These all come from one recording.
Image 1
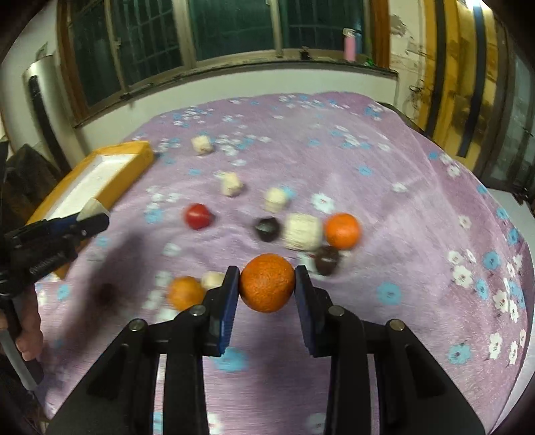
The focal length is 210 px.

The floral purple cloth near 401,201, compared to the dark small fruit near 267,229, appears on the right side in the image.
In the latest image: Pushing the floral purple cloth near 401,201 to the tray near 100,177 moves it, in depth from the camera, farther
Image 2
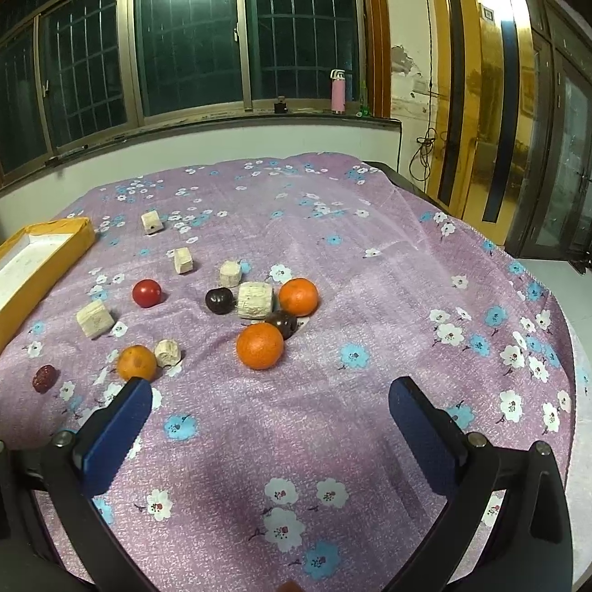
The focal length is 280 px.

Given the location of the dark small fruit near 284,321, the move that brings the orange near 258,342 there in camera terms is 0.8 in right, 0.5 in up and 1.1 in forward.
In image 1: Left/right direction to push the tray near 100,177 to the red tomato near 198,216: right.
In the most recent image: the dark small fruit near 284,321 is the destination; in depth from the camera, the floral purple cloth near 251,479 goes farther
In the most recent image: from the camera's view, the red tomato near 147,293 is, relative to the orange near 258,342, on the left.
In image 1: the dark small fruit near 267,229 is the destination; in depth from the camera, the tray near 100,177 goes closer
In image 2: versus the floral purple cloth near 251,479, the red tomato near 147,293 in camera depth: farther
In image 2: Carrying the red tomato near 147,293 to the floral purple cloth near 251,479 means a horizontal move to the right in the frame.
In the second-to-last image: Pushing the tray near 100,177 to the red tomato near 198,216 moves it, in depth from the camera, closer
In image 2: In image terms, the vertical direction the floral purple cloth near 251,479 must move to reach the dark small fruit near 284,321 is up.
